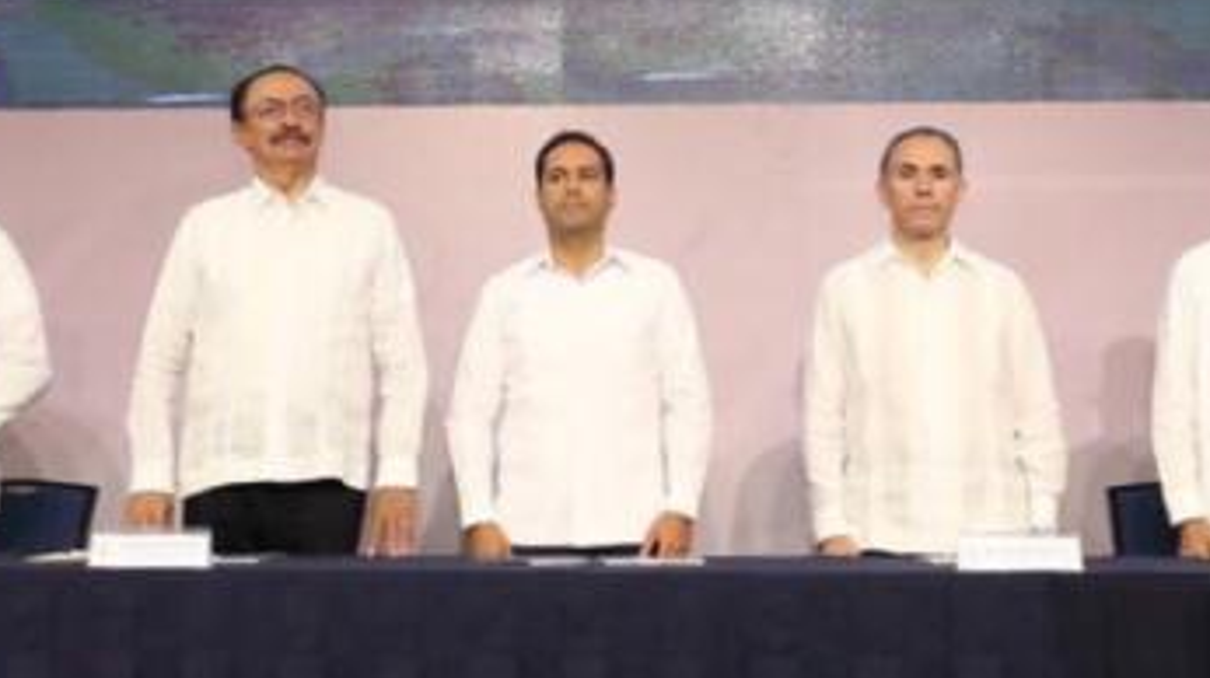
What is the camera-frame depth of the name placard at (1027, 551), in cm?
315.8
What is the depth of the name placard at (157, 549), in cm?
320.9
